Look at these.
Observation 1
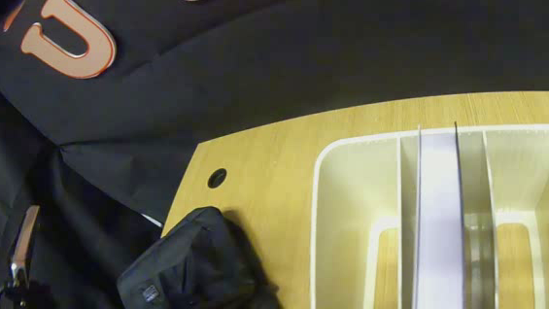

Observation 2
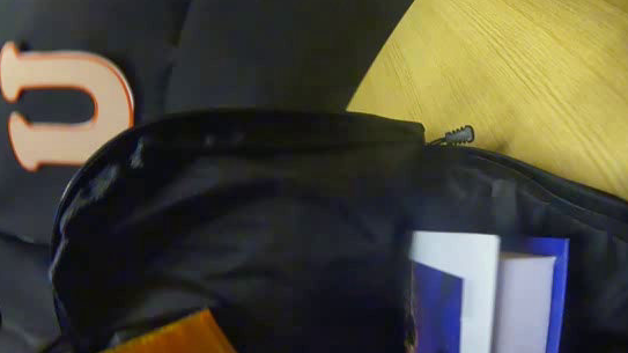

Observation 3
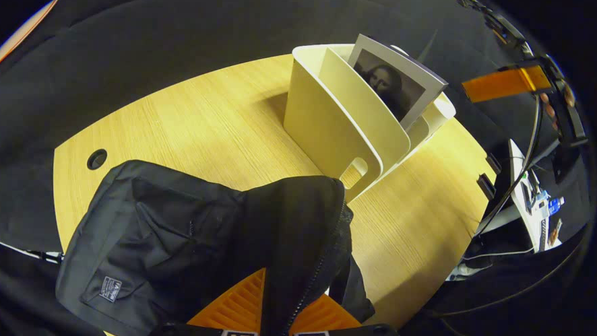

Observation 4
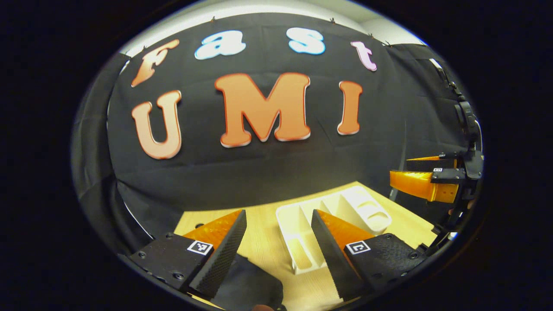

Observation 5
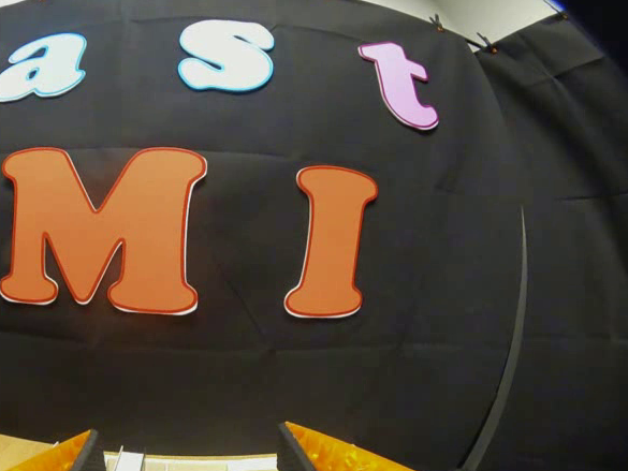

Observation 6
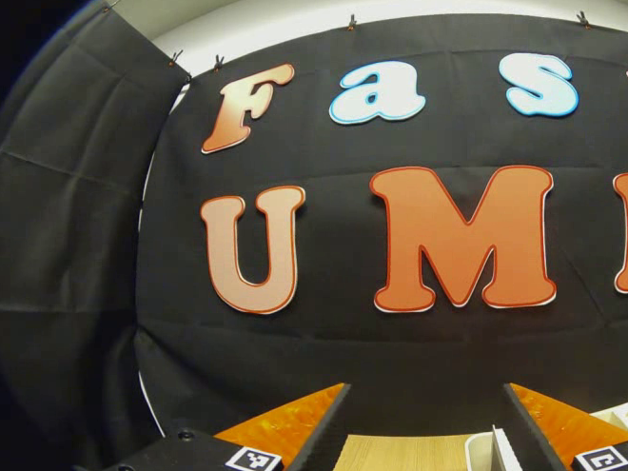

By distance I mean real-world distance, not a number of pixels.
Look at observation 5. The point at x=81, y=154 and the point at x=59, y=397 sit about 517 mm from each other.
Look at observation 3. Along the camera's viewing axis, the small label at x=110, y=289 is 151 mm out.
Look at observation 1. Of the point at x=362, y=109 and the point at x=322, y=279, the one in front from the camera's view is the point at x=322, y=279.
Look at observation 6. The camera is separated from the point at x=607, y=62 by 370 mm.
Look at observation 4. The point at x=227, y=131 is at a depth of 513 mm.
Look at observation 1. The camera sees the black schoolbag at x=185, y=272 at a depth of 446 mm.
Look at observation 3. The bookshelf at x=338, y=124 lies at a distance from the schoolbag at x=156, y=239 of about 309 mm.
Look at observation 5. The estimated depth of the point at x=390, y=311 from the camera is 674 mm.
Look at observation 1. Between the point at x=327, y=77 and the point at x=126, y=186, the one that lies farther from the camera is the point at x=126, y=186.
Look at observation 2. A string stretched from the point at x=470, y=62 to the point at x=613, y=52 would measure 166 mm.
